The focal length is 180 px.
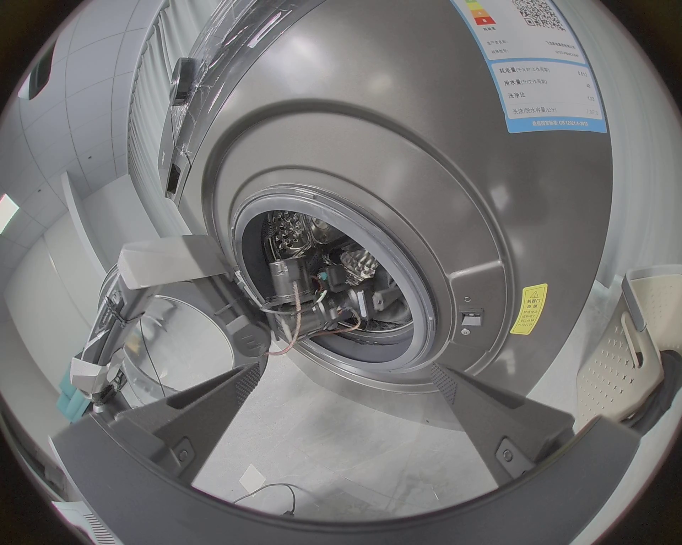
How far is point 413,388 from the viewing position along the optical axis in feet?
0.876

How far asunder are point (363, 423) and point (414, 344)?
456 mm

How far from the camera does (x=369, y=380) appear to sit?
0.331 m

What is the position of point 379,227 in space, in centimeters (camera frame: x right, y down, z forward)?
(2.9, -3.4, 13.6)

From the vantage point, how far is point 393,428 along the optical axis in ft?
1.360

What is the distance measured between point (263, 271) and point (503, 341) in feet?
1.222

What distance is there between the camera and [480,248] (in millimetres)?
103

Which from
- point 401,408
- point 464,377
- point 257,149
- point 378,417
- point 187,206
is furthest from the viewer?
point 378,417

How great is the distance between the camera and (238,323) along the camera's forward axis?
0.351m

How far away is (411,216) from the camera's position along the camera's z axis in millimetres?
119

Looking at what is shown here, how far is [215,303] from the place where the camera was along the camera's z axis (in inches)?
12.74

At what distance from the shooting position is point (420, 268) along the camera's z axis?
14.0 centimetres

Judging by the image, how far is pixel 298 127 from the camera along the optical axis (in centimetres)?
11.1

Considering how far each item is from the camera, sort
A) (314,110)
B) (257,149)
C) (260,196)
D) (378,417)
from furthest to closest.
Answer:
(378,417)
(260,196)
(257,149)
(314,110)

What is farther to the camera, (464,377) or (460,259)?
(460,259)

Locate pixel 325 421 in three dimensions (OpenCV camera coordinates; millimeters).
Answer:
(-54, 488, 501)

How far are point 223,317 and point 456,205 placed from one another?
0.417 metres

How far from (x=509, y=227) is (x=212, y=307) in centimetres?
44.0

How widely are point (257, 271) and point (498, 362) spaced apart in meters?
0.378

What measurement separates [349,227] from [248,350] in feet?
1.251

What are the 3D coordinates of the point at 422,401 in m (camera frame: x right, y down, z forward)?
(0.151, 0.241, 0.284)

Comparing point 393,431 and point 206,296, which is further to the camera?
point 393,431

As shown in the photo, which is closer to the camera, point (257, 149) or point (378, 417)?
point (257, 149)
